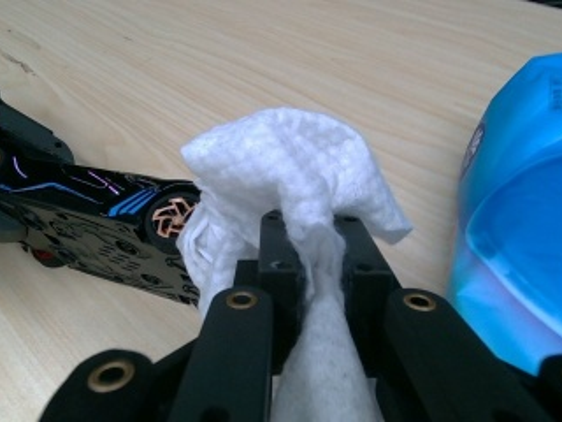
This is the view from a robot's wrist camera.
the wipes pack located at (547, 218) distance to camera (metres) = 0.134
the crumpled white wipe located at (285, 166) distance from viewpoint (metres) = 0.085
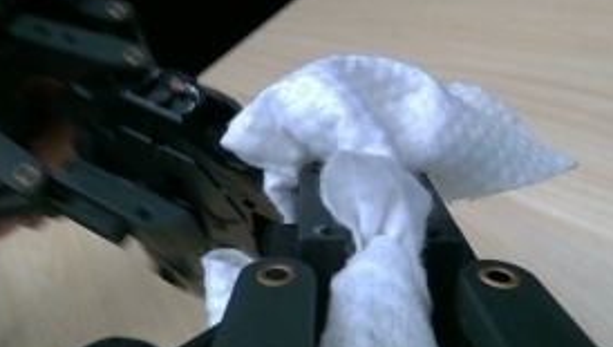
the white wipe located at (385, 130) distance to camera (metres) = 0.094
pixel (72, 166) distance from viewpoint (metres) = 0.130
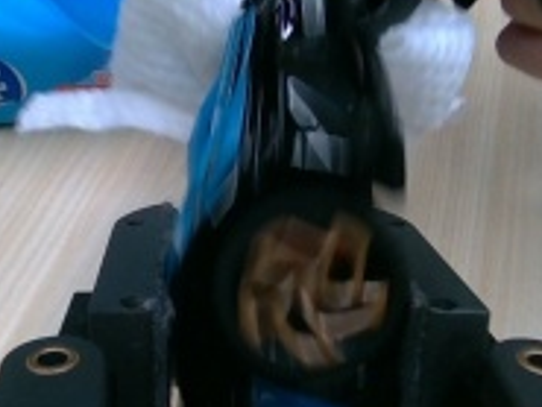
pixel (294, 118) distance to camera (metres) = 0.084
pixel (256, 341) distance from viewpoint (metres) = 0.078
